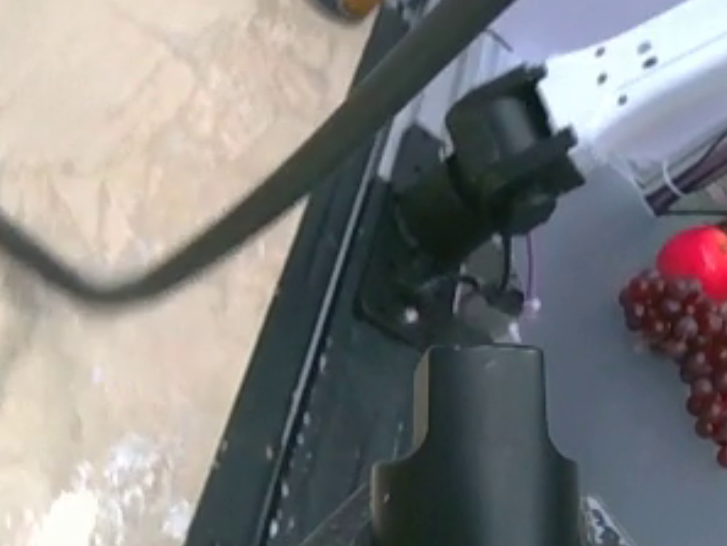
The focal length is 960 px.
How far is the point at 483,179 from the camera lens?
0.591 meters

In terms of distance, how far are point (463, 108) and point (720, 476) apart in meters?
0.414

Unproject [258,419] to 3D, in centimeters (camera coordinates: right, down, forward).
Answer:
(-5.7, 8.2, 54.3)

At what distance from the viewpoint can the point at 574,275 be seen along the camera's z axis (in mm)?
790

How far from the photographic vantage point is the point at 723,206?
0.969 metres

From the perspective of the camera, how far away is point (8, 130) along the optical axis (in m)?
0.540

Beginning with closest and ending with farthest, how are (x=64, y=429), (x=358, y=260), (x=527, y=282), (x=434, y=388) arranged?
1. (x=434, y=388)
2. (x=64, y=429)
3. (x=358, y=260)
4. (x=527, y=282)

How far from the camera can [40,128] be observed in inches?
21.75

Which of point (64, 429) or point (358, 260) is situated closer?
point (64, 429)

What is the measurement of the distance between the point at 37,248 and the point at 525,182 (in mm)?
272

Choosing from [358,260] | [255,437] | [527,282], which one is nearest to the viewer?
[255,437]

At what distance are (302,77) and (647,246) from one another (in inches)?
14.93

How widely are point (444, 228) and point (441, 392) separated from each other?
0.542 meters

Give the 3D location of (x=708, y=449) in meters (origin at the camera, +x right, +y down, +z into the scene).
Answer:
(0.301, 0.154, 0.793)

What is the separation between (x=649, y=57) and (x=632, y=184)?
0.391m

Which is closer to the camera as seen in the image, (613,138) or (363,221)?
(613,138)

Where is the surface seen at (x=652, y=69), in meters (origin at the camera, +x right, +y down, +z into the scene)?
(0.170, -0.121, 0.555)

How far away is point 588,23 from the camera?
2.851ft

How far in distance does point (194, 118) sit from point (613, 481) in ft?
1.268

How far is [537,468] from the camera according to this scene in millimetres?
109

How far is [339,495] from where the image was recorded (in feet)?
1.776

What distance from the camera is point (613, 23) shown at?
863 millimetres
